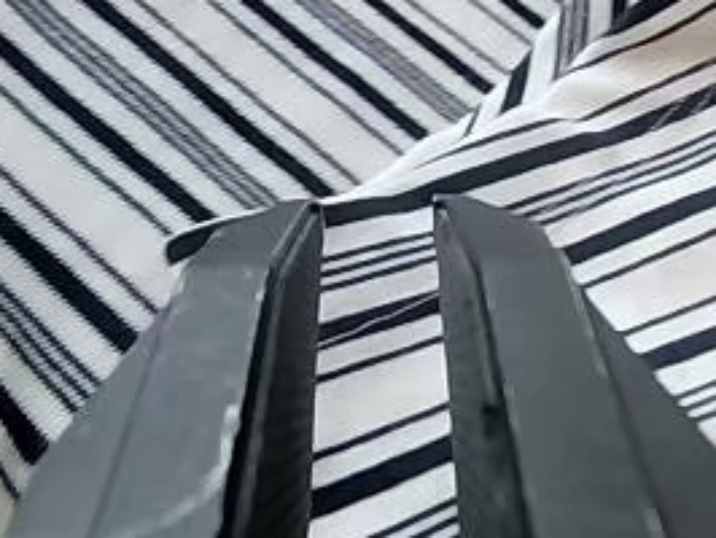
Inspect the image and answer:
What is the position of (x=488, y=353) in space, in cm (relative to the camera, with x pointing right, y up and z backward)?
(1.1, -0.7, -6.9)

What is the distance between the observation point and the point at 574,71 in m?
0.147

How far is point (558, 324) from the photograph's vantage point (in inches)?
2.77

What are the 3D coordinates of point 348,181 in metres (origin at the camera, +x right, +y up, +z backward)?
(-0.002, 0.016, -0.147)

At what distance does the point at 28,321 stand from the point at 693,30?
12.6cm

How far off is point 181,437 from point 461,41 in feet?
0.390

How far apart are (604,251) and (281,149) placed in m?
0.060

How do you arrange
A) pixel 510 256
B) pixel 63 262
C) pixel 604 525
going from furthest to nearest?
pixel 63 262 > pixel 510 256 > pixel 604 525

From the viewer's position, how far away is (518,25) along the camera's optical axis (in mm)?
163

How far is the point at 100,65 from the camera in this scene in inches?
5.93

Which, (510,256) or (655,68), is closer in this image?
(510,256)

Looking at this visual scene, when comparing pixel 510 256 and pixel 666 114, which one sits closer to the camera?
pixel 510 256

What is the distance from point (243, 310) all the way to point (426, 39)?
10.4 cm

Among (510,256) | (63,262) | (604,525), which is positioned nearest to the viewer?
(604,525)

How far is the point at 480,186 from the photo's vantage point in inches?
5.44

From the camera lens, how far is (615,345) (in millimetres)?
69

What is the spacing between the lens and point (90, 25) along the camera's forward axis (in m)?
0.153

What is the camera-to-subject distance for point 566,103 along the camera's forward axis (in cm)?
14.5

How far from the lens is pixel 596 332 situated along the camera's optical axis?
7.0 cm

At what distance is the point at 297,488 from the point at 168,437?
15 mm

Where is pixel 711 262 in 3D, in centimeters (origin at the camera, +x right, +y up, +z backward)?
(5.9, 0.1, -13.4)
